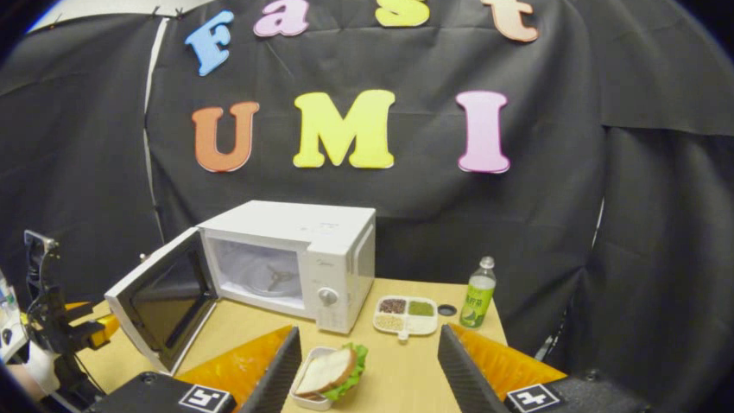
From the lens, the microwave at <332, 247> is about fifty-two centimetres away.
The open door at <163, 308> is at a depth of forty-eight centimetres.
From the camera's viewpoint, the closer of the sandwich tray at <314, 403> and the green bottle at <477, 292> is the sandwich tray.
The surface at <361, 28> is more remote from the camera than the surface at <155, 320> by thirty-eight centimetres.
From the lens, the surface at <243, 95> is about ninety-three centimetres away.
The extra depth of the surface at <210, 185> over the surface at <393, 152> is sixteen centimetres.
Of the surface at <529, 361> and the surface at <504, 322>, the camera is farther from the surface at <504, 322>.
